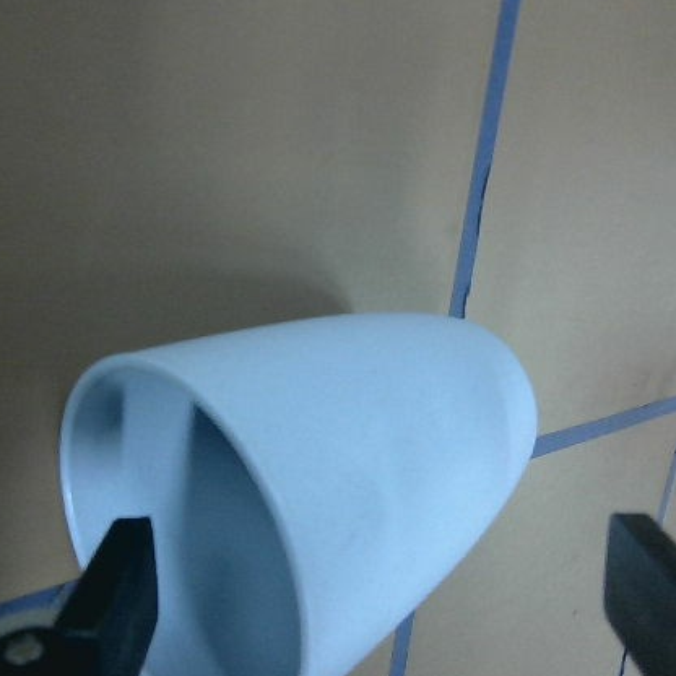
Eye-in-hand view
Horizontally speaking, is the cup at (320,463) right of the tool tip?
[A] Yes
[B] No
B
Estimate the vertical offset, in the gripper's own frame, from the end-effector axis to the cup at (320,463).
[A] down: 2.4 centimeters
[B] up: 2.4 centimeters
B
